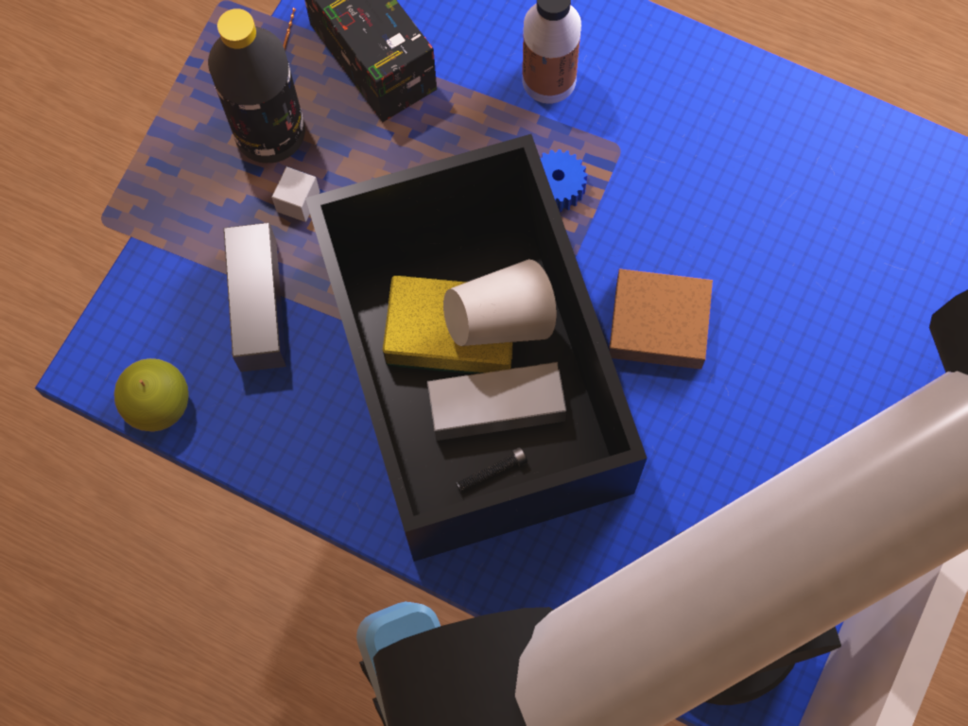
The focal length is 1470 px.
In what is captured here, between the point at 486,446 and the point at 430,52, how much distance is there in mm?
362

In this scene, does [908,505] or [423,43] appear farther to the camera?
[423,43]

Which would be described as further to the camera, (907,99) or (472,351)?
(907,99)

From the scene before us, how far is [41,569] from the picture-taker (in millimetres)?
2134

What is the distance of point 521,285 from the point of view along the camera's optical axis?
1.23 m

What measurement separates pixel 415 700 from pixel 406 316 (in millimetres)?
614

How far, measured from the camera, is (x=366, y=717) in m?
2.06

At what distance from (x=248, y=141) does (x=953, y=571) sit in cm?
73.8

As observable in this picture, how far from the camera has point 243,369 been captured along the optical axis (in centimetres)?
131.1

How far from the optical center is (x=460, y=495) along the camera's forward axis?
127.7 cm

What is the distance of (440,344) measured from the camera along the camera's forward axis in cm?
128.1

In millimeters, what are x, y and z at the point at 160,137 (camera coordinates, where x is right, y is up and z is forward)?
(-307, 214, 1395)

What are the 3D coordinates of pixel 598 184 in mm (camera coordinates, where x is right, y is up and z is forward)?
(107, 166, 1374)

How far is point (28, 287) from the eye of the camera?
2.28 meters

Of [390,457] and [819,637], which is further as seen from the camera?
[390,457]

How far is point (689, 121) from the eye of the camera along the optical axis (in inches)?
54.88

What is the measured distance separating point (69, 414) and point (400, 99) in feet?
3.42
